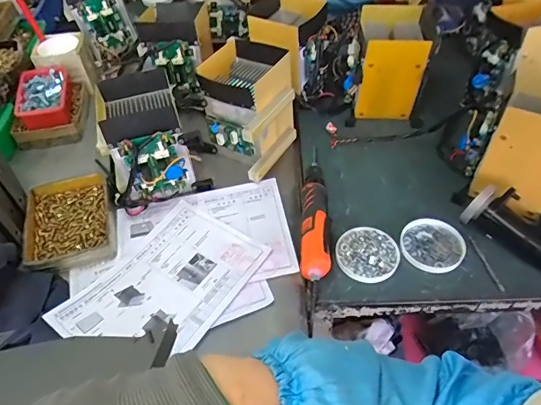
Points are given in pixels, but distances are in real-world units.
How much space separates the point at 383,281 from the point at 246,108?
37.6 cm

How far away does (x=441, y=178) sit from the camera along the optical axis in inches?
33.54

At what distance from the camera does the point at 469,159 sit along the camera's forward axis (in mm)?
800

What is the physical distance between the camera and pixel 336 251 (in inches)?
27.82

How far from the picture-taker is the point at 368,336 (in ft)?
3.22

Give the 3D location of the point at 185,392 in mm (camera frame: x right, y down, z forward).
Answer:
(-46, 102, 232)

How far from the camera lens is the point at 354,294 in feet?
2.16

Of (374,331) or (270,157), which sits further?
(374,331)

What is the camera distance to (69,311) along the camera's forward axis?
2.147ft

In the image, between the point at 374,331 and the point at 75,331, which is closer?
the point at 75,331

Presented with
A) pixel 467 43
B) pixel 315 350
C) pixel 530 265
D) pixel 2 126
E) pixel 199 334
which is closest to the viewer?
pixel 315 350

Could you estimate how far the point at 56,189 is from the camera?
82.7 centimetres

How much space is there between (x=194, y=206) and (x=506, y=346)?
745 millimetres

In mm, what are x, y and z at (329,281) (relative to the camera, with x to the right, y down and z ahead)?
(92, 123, 675)

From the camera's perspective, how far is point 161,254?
0.73 meters

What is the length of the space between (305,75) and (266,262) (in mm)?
477

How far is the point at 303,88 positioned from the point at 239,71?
186 millimetres

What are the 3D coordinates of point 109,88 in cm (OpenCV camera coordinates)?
(-29.1, -20.5, 77.8)

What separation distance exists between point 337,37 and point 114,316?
0.74 m

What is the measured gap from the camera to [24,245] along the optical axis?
2.368ft

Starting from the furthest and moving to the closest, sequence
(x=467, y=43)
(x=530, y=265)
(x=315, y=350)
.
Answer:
(x=467, y=43), (x=530, y=265), (x=315, y=350)

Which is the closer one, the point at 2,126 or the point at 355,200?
the point at 355,200

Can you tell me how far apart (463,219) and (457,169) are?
0.15 m
